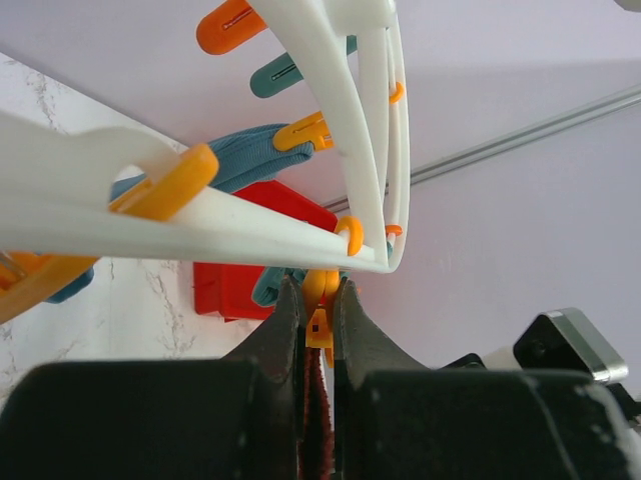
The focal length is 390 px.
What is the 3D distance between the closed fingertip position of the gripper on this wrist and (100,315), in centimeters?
45.3

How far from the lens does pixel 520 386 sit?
0.033 metres

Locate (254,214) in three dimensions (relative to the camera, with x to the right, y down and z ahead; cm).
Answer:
(-1.6, -0.6, 8.6)

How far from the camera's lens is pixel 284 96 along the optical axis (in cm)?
63.6

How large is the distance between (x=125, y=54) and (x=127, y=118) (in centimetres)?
12.7

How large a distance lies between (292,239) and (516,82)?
0.749 meters

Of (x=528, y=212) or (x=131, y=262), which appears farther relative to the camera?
(x=528, y=212)

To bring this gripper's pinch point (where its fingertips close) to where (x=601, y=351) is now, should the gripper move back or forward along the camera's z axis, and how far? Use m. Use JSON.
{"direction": "forward", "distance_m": 0.047}

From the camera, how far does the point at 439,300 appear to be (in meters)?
0.877

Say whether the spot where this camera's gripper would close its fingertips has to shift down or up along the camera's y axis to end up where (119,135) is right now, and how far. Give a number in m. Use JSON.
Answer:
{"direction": "up", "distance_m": 0.035}

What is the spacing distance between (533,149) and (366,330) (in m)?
0.900

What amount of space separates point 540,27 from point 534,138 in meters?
0.308

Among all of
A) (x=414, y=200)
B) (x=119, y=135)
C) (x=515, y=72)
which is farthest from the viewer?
(x=414, y=200)

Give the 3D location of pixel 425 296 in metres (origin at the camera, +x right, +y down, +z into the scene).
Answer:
(0.226, 0.125, 0.894)

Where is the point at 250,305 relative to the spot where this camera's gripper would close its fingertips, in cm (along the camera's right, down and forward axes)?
(-14.1, 10.2, 59.3)

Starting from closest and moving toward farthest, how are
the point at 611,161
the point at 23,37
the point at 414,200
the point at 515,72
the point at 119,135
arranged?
1. the point at 119,135
2. the point at 23,37
3. the point at 515,72
4. the point at 611,161
5. the point at 414,200

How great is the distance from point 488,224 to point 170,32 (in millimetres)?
702

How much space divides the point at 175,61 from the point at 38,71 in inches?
6.97

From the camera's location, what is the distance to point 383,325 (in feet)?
3.049

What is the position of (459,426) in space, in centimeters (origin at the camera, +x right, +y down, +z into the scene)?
(1.1, 1.5, 3.1)

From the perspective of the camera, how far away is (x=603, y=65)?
693mm

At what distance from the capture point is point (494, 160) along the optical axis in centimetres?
88.4

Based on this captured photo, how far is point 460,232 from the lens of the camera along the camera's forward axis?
2.906ft

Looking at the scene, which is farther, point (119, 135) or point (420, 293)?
point (420, 293)

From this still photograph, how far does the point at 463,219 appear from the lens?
889 millimetres

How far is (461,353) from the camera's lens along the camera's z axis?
83.1 cm
